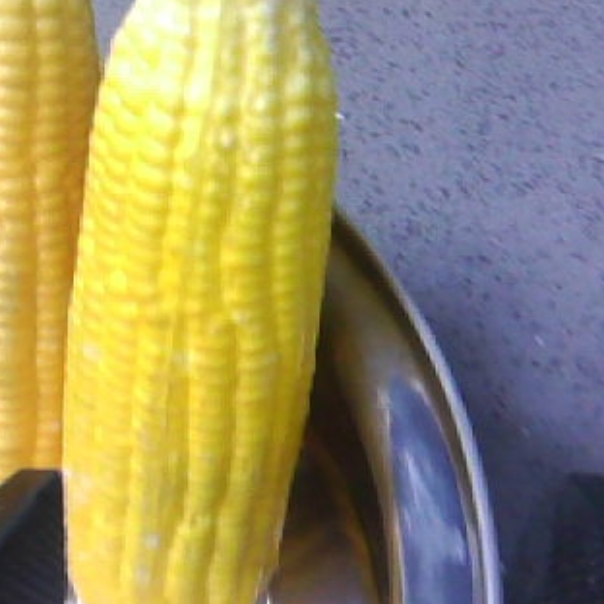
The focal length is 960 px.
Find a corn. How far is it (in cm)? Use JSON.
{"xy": [202, 264], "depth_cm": 16.4}
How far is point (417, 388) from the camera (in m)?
0.194
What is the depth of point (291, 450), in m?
0.204
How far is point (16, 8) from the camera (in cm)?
17.9
